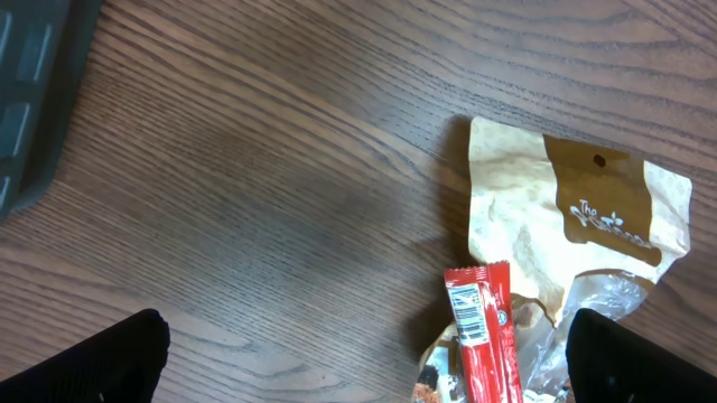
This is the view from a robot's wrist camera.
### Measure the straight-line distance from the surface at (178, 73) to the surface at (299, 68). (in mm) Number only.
68

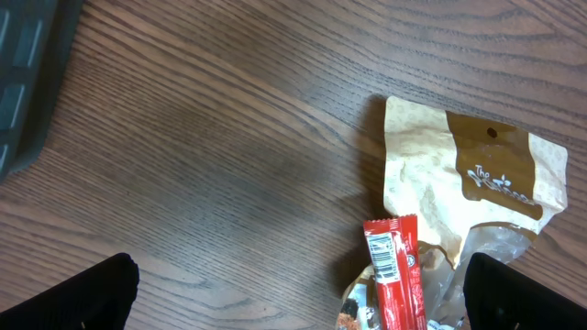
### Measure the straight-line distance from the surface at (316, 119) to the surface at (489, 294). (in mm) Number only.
155

